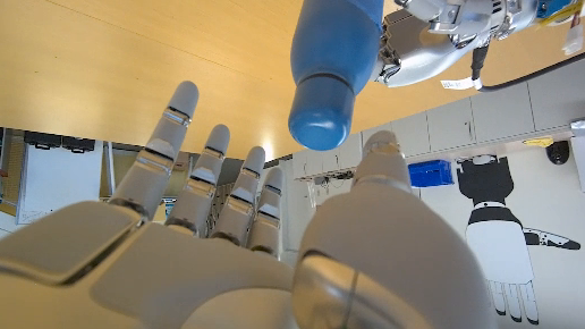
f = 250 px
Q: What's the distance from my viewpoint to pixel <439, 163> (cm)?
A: 329.7
